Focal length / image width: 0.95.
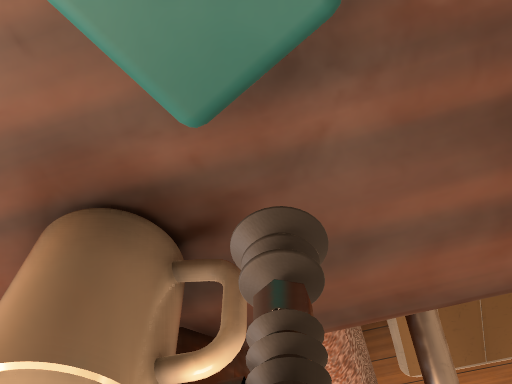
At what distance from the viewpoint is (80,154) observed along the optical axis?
0.228 m

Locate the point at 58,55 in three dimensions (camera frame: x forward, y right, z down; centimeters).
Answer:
(20.2, -8.2, -5.7)

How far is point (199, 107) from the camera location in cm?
16.2

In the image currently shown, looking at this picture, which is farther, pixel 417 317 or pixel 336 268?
pixel 417 317

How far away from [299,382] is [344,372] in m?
0.483

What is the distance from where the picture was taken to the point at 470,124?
22.1 centimetres

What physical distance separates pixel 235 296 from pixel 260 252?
0.101 m

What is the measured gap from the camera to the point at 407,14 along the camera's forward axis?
0.194 m

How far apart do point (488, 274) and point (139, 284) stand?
19.0 cm

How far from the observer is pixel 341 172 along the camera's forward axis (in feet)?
0.769

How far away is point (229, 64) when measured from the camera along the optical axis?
15.3 cm

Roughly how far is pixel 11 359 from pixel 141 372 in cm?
4.5

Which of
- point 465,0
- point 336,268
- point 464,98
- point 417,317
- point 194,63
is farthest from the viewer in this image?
point 417,317

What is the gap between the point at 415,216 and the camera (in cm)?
24.9

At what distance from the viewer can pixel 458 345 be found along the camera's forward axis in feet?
3.906

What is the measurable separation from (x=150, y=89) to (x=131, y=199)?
95 millimetres

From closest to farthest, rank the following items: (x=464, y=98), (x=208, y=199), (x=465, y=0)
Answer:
(x=465, y=0), (x=464, y=98), (x=208, y=199)

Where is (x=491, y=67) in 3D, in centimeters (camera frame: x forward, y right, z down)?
(20.6, 9.9, -5.3)

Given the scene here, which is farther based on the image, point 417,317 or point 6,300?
point 417,317

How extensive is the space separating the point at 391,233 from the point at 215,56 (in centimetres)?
14.8

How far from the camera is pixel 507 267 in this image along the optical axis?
0.269 metres

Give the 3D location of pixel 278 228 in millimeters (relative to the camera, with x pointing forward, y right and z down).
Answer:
(116, 5, 9)
